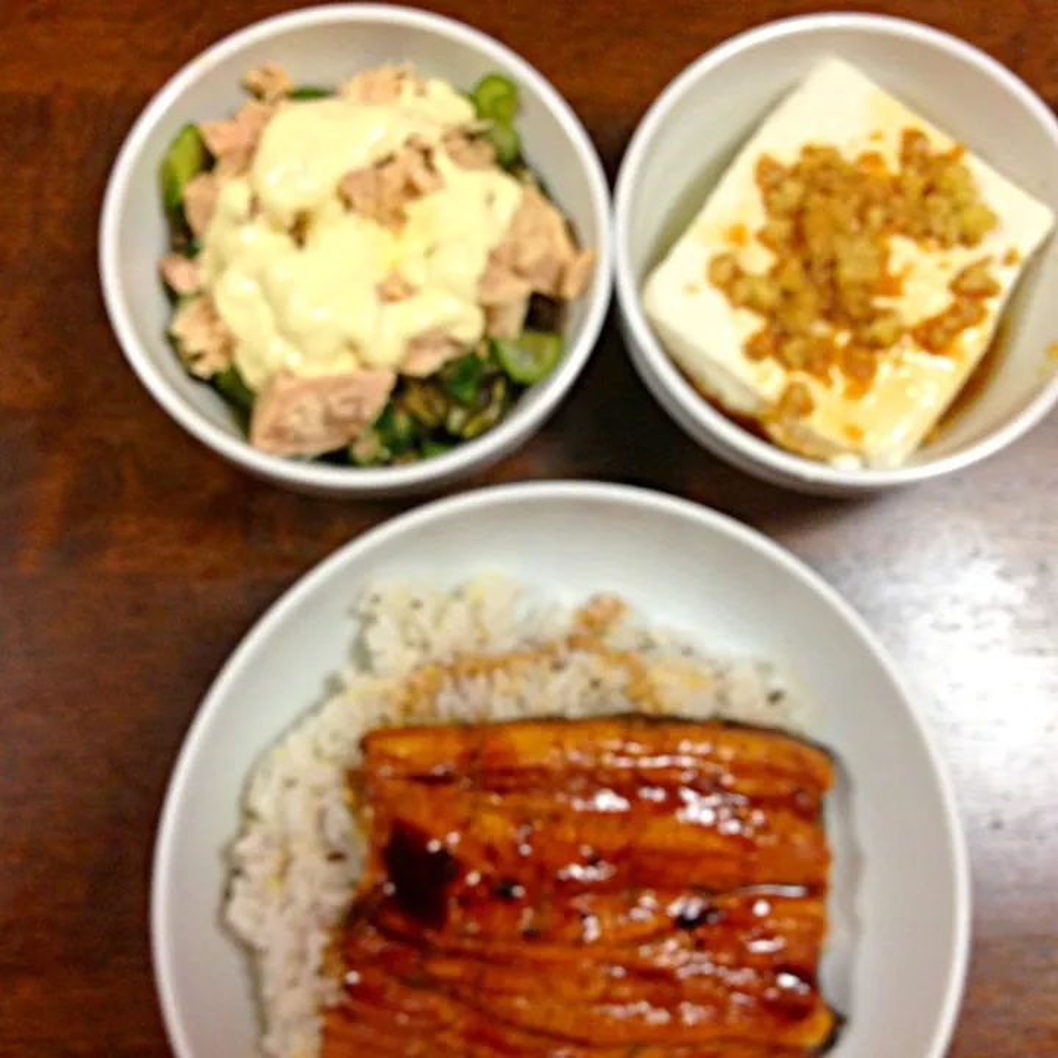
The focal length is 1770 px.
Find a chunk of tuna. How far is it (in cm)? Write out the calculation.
Pixel: (318, 410)
Opposite edges: (250, 431), (393, 387)
Size in pixels = √((393 - 250)² + (431 - 387)²) = 150 px
True size ≈ 3.4 cm
Distance from the camera = focal length × true size / size in pixels = 1770 × 3.4 / 150 = 40.1 cm
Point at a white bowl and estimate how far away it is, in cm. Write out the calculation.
Pixel: (334, 62)
Opposite edges: (109, 304), (585, 132)
Size in pixels = √((585 - 109)² + (304 - 132)²) = 506 px
True size ≈ 12.0 cm
Distance from the camera = focal length × true size / size in pixels = 1770 × 12.0 / 506 = 42.0 cm
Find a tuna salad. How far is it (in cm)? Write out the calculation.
Pixel: (366, 265)
Opposite edges: (163, 197), (560, 326)
Size in pixels = √((560 - 163)² + (326 - 197)²) = 417 px
True size ≈ 9.7 cm
Distance from the camera = focal length × true size / size in pixels = 1770 × 9.7 / 417 = 41.2 cm
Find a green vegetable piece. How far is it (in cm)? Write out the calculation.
Pixel: (181, 165)
Opposite edges: (168, 210), (196, 125)
Size in pixels = √((196 - 168)² + (210 - 125)²) = 89 px
True size ≈ 2.1 cm
Distance from the camera = focal length × true size / size in pixels = 1770 × 2.1 / 89 = 41.8 cm
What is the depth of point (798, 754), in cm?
41.4
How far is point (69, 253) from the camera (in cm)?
46.4
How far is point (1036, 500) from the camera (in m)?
0.46
